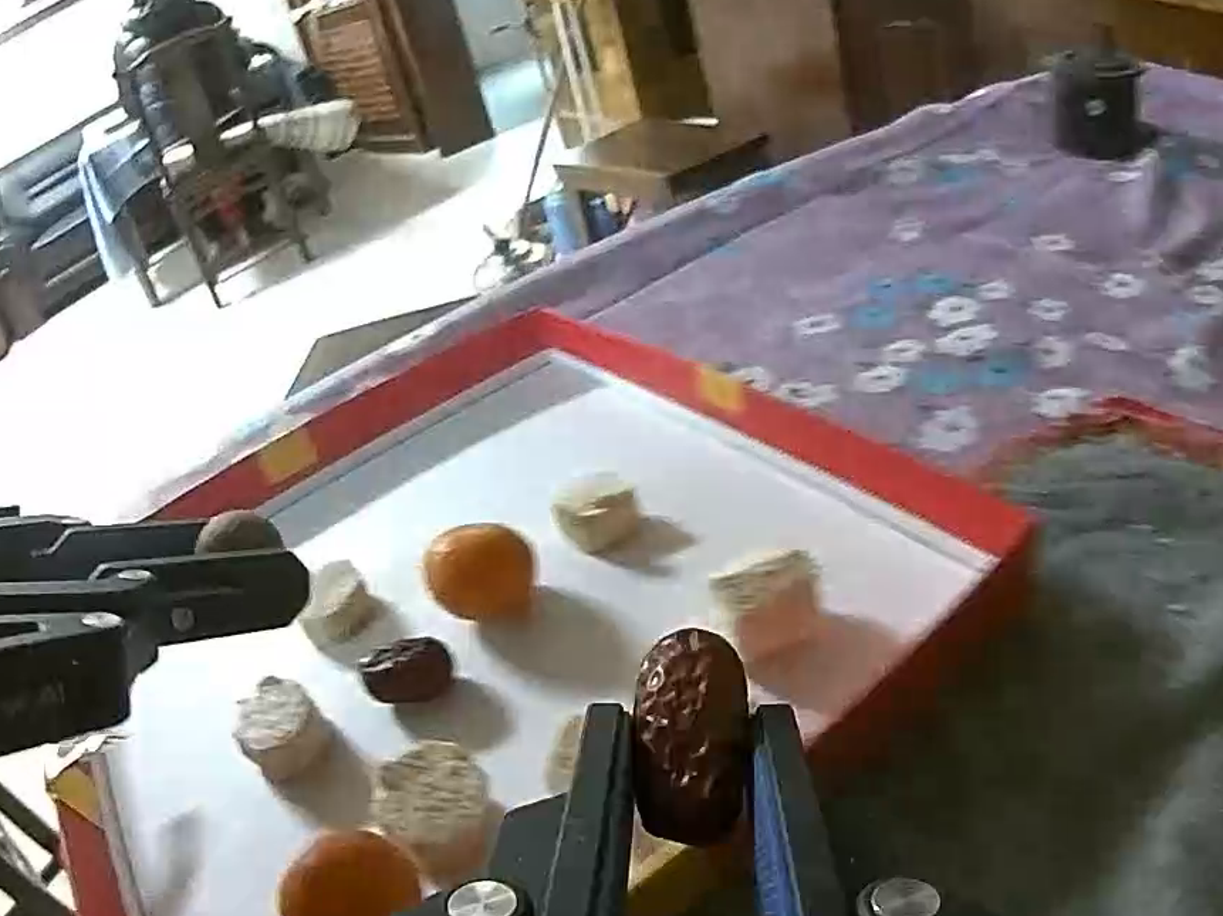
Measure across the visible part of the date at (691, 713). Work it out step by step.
Real size ≈ 3.1 cm
Opposite edges: (691, 628), (691, 847)
Size in pixels = 847 − 628 = 219 px
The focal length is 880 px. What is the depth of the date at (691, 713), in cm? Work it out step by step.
Depth = focal length × real size ÷ size in pixels = 880 × 3.1 ÷ 219 = 12.5 cm
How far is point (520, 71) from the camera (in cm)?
382.3
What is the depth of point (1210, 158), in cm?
46.0
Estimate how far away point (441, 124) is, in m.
3.524
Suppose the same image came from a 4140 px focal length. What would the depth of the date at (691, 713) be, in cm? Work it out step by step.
Depth = focal length × real size ÷ size in pixels = 4140 × 3.1 ÷ 219 = 58.6 cm
